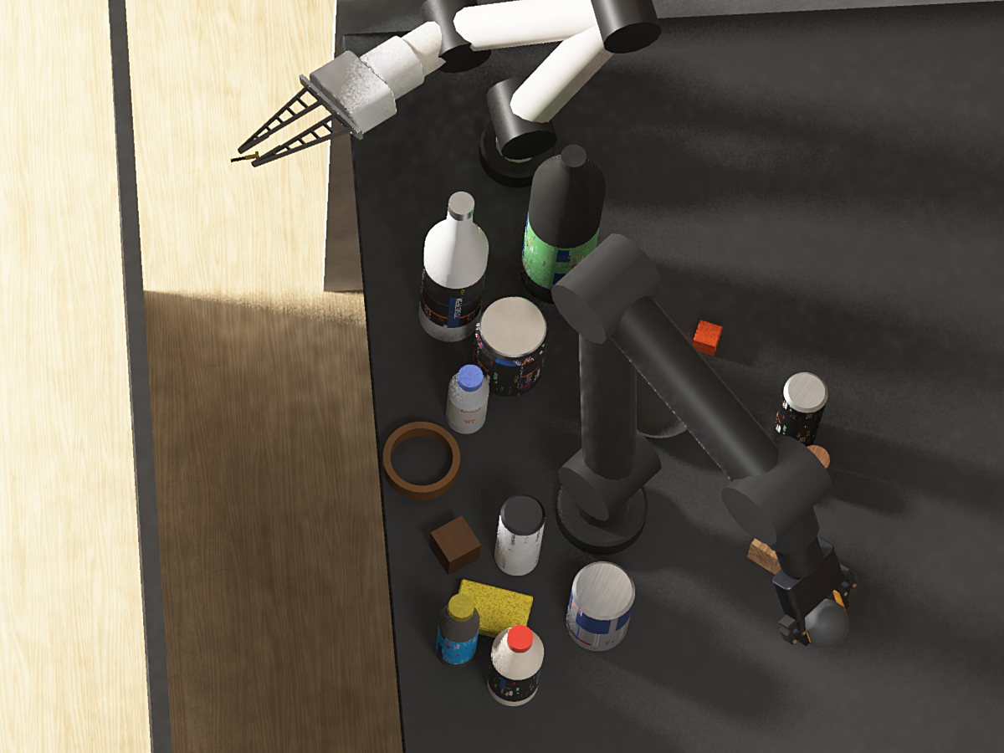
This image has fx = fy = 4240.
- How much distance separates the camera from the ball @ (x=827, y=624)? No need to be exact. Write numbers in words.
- Four hundred eighty centimetres
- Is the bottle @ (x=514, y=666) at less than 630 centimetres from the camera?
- Yes
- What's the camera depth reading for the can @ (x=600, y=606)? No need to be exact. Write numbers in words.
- Four hundred ninety-six centimetres
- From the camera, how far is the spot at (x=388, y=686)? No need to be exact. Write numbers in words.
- Five hundred eighty-two centimetres
